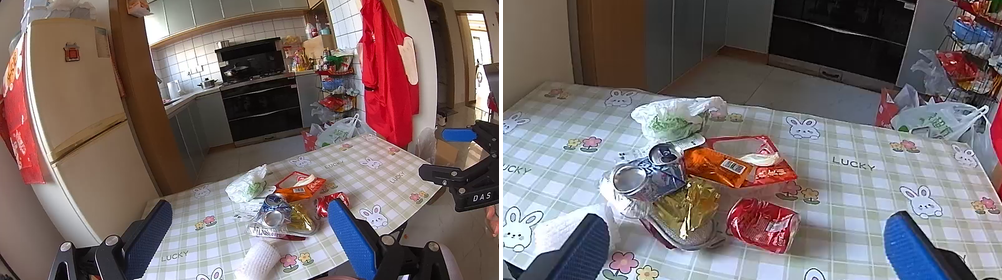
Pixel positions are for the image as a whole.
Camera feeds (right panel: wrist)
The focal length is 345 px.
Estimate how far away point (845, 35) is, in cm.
214.7
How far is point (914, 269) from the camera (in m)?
0.092
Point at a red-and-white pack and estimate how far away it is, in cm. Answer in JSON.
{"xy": [763, 160], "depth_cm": 58.9}
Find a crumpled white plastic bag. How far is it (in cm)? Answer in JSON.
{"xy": [677, 117], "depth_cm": 61.2}
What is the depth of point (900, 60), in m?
2.085
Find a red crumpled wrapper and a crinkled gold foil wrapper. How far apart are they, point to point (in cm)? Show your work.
Red crumpled wrapper: pixel (763, 224), depth ≈ 49.2 cm
Crinkled gold foil wrapper: pixel (691, 207), depth ≈ 47.6 cm
Gap in the image plane ≈ 10.7 cm
Depth gap = 49.2 - 47.6 = 1.6 cm
Total distance = sqrt(gap in the image plane^2 + depth gap^2) = sqrt(10.7^2 + 1.6^2) = 10.8 cm
